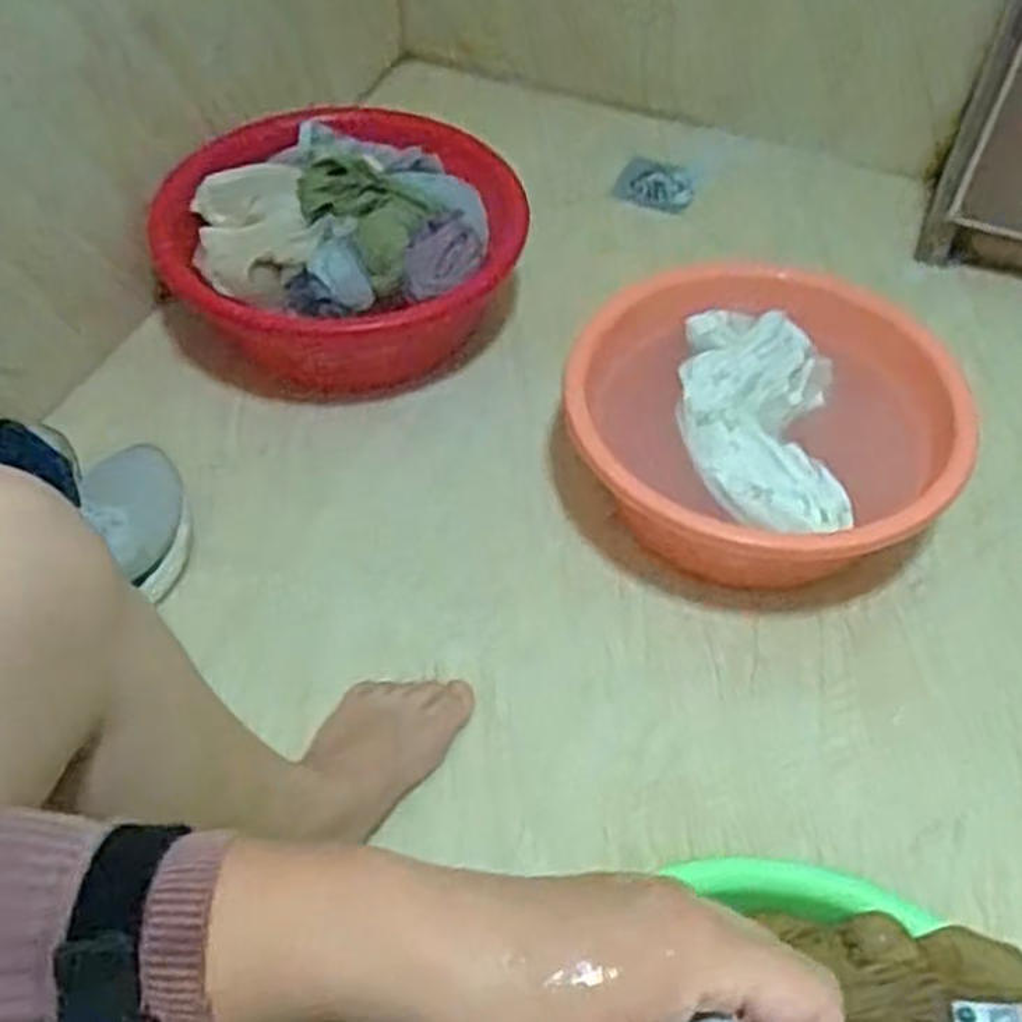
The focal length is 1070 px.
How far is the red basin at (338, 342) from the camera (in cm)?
112.8
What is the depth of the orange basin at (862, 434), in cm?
95.7
